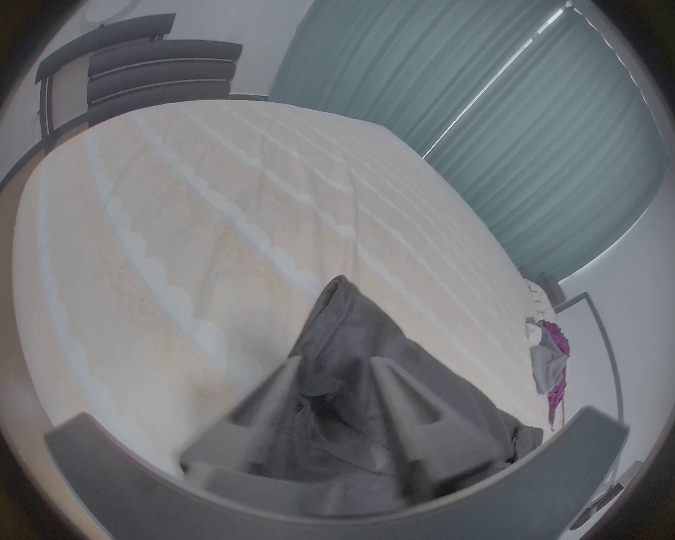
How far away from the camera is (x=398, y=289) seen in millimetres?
193

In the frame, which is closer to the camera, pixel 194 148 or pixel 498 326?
pixel 194 148

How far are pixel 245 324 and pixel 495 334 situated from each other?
423mm

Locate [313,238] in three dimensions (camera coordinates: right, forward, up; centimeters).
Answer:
(-2.2, 16.9, 3.0)

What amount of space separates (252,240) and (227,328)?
2.76 inches

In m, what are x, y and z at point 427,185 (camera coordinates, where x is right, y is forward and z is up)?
(0.308, 0.550, 0.290)

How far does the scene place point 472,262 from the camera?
387 millimetres

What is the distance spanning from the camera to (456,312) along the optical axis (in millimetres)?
235

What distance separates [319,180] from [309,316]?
0.599ft

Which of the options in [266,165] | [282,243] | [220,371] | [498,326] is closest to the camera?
[220,371]

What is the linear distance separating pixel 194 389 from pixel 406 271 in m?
0.228

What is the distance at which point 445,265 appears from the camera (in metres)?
0.289

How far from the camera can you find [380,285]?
0.181m

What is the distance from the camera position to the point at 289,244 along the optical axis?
0.151 m

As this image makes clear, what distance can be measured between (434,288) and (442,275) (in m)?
0.049

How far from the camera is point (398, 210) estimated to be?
0.301m

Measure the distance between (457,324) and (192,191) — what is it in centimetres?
34.6

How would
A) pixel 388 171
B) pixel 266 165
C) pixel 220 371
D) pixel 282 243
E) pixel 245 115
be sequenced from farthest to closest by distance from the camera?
1. pixel 388 171
2. pixel 245 115
3. pixel 266 165
4. pixel 282 243
5. pixel 220 371

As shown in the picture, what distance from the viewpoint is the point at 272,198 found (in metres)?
0.171

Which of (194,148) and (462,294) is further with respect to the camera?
(462,294)

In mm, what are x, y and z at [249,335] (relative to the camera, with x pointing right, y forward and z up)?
(-54, 103, -40)

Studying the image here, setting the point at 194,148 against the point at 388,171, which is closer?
the point at 194,148

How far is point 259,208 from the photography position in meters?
0.156
